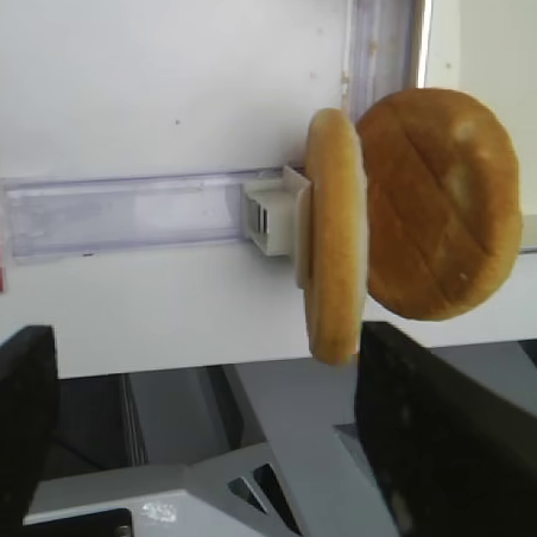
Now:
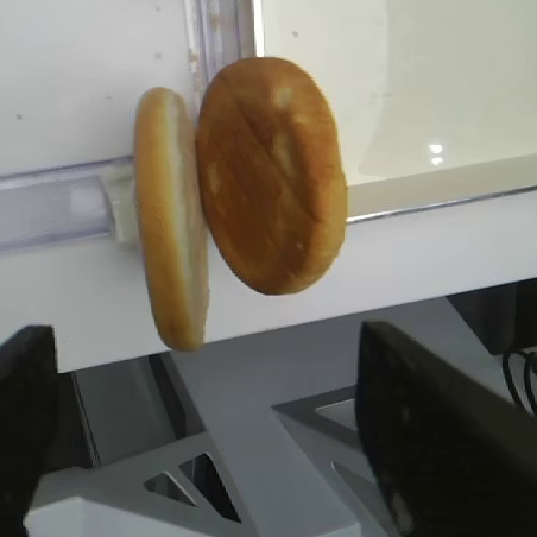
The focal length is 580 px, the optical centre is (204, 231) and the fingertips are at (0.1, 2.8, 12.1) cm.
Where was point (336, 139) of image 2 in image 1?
[518, 176]
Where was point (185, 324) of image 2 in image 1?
[348, 339]
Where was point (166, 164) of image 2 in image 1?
[356, 185]
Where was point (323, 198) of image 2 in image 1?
[499, 233]
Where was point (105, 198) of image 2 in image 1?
[244, 207]
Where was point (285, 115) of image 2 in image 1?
[466, 149]
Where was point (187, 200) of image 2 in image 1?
[368, 220]
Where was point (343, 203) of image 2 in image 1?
[517, 239]
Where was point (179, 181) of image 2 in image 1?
[365, 202]
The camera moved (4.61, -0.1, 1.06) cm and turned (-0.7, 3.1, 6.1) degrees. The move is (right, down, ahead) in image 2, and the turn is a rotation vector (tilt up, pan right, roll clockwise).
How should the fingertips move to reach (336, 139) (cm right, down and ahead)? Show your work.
In image 1: (518, 176)
Lens distortion: small
Corrected for the turn = (518, 176) rotated by (0.7, -3.1, -6.1) degrees = (471, 140)
Disparity in x = 471 − 336 = 135 px
Pixels from centre = 471 − 204 = 267 px
Depth = (focal length × move right − pixels from centre × move ahead) / disparity = (580 × 4.61 − 267 × 1.06) / 135 = (2673.8 − 283.02) / 135 = 2390.78 / 135 = 17.7 cm
Right of the camera = (x − centre x) × depth / focal length = (336 − 204) × 17.7 / 580 = 4.0 cm
Down from the camera = (y − centre y) × depth / focal length = (139 − 231) × 17.7 / 580 = -2.8 cm
From the fingertips = (right, down, depth) − fingertips = (4.0, -2.8, 17.7) − (0.1, 2.8, 12.1) = (3.9, -5.6, 5.6) cm
If I closed now, would that point be between the fingertips? no
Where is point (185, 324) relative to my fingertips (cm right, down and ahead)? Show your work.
In image 1: (348, 339)
Lens distortion: small
Corrected for the turn = (348, 339) rotated by (0.7, -3.1, -6.1) degrees = (325, 316)
Disparity in x = 325 − 185 = 140 px
Pixels from centre = 325 − 204 = 121 px
Depth = (focal length × move right − pixels from centre × move ahead) / disparity = (580 × 4.61 − 121 × 1.06) / 140 = (2673.8 − 128.26) / 140 = 2545.54 / 140 = 18.2 cm
Right of the camera = (x − centre x) × depth / focal length = (185 − 204) × 18.2 / 580 = -0.6 cm
Down from the camera = (y − centre y) × depth / focal length = (324 − 231) × 18.2 / 580 = 2.9 cm
From the fingertips = (right, down, depth) − fingertips = (-0.6, 2.9, 18.2) − (0.1, 2.8, 12.1) = (-0.7, 0.1, 6.1) cm
If I closed now, would that point be between the fingertips? no
